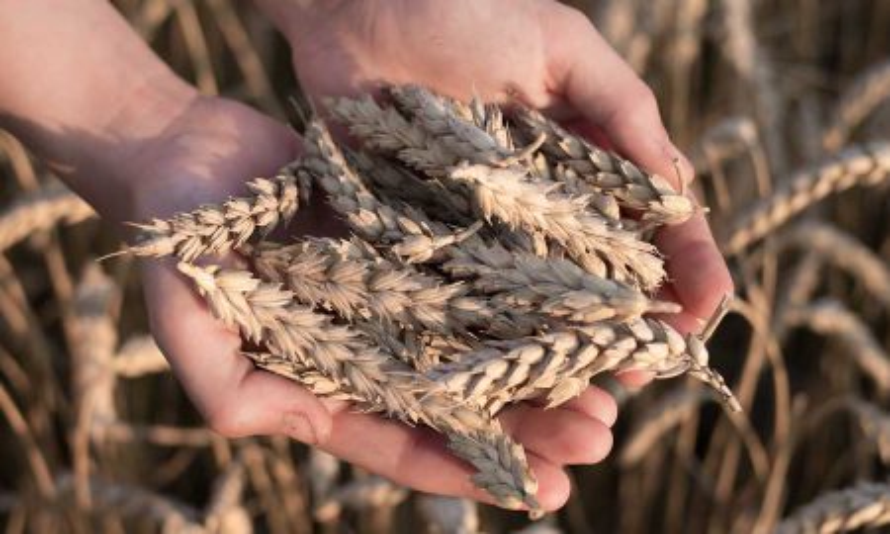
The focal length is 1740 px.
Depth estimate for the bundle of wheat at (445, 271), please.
54.7 cm

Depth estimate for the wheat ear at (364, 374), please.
52.2 cm

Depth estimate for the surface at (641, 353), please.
48.8 cm

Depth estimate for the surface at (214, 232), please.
53.2 cm

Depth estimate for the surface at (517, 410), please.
56.3 cm

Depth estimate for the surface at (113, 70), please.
63.7 cm

